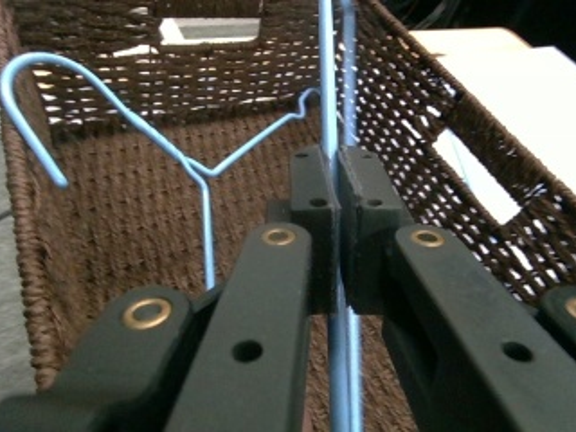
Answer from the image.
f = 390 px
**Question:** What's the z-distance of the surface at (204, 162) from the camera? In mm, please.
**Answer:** About 323 millimetres from the camera.

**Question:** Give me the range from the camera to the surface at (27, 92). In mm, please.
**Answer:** It's 231 millimetres away.

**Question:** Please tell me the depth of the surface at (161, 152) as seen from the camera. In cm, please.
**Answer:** 32.0 centimetres from the camera.

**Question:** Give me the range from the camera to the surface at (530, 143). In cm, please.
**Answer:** The surface at (530, 143) sits about 46.1 centimetres away.

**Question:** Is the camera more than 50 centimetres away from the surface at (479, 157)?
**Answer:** No.

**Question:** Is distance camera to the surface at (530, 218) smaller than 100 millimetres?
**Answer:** No.

